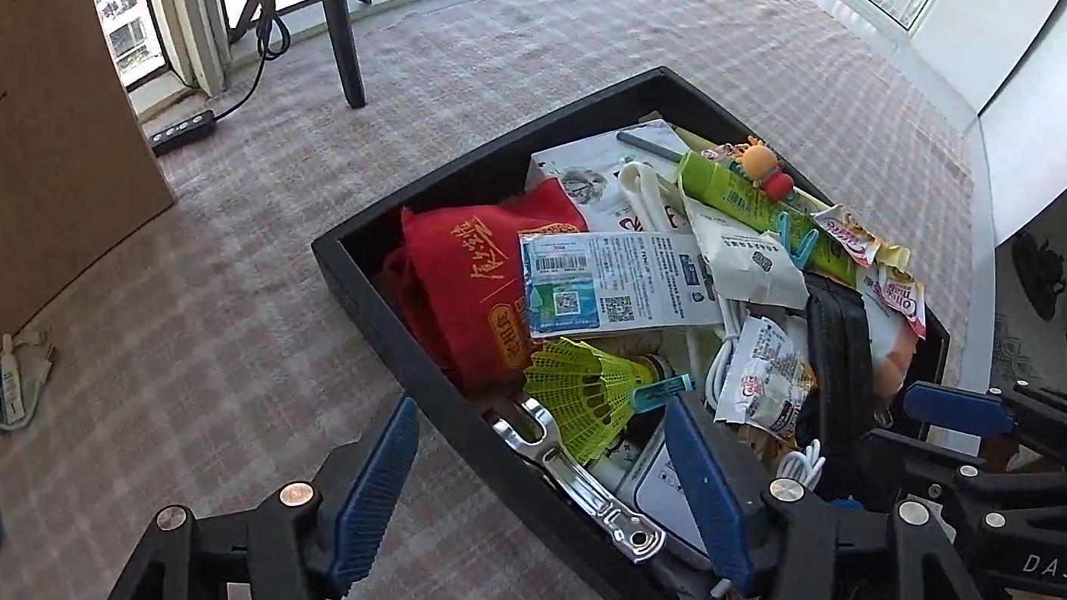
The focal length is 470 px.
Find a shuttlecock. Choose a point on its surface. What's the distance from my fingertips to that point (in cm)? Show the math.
Where the fingertips would meet: at (544, 397), depth: about 13.1 cm
Shuttlecock: at (588, 391), depth: about 21.1 cm
Ahead = object depth - fingertip depth = 21.1 - 13.1 = 8.0 cm
Right of the fingertips: about 2.1 cm
Down from the fingertips: about 1.9 cm
Straight-line distance = sqrt(ahead^2 + right^2 + down^2) = sqrt(8.0^2 + 2.1^2 + 1.9^2) = 8.5 cm
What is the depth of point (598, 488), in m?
0.188
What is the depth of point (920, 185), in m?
0.481
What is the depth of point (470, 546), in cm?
19.9
